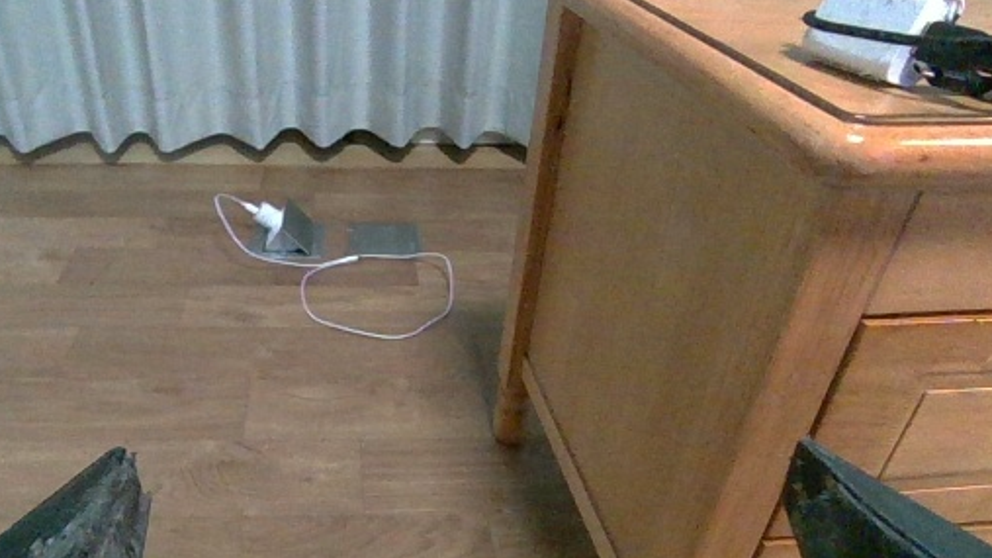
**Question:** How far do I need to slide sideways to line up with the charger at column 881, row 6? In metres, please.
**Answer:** 0.200 right

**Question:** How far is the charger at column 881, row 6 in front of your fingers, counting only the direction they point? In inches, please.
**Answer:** 10.5

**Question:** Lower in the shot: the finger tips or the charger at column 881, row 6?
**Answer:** the finger tips

